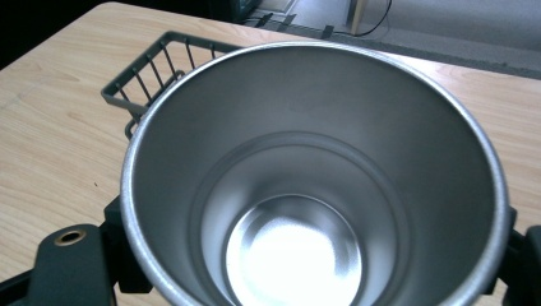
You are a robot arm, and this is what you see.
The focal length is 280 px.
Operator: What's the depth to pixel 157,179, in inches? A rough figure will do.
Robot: That's 3 inches.
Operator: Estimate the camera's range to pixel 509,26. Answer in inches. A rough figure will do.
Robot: Pixel 509,26 sits about 60 inches away.
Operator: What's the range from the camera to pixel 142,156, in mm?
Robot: Looks like 61 millimeters.
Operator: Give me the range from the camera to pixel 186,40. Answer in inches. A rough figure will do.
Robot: Pixel 186,40 sits about 10 inches away.
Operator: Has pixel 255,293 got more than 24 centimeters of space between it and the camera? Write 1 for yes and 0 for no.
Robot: 0
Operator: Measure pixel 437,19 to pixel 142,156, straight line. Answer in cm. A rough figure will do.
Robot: Looks like 199 centimeters.
